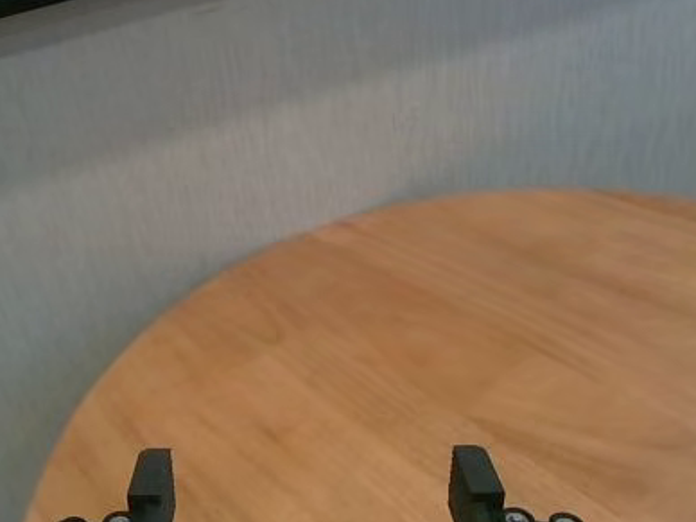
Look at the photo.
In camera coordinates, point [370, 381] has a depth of 45.4 centimetres.
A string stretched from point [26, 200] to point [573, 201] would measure 43.7 centimetres.
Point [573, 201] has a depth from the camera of 60.9 centimetres.
